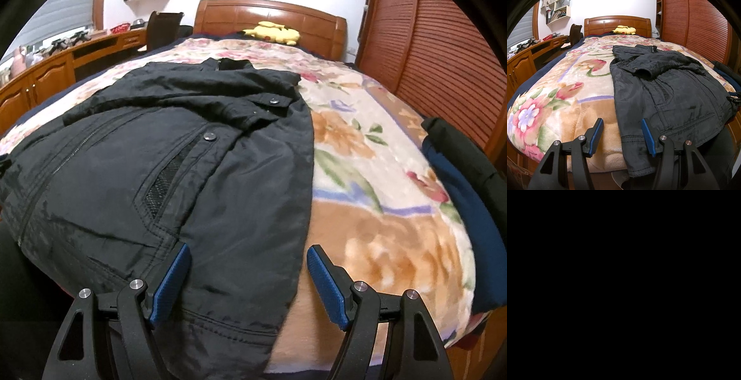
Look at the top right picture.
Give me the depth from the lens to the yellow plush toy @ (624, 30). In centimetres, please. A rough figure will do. 133 centimetres.
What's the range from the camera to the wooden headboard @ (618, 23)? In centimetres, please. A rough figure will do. 138 centimetres.
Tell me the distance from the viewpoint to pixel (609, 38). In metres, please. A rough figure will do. 1.23 metres.
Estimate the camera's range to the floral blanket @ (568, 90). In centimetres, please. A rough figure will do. 20 centimetres.
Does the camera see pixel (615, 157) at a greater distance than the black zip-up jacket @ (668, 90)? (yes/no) No.
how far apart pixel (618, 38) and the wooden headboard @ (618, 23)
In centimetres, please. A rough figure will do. 54 centimetres.
